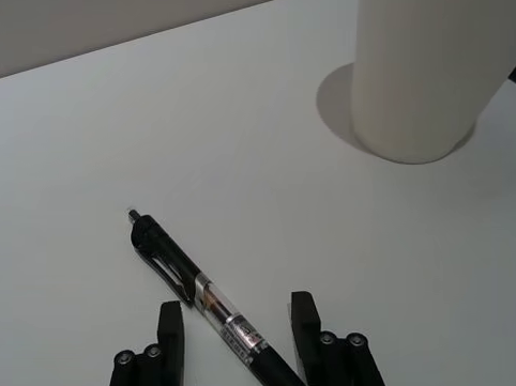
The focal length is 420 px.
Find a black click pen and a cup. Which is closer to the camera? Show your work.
Black click pen: at (153, 244), depth ≈ 19.1 cm
Cup: at (458, 0), depth ≈ 14.7 cm
Compare the depths: 14.7 < 19.1
Closer: cup
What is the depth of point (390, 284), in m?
0.186
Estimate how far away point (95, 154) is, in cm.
24.0
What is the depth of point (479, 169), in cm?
22.4
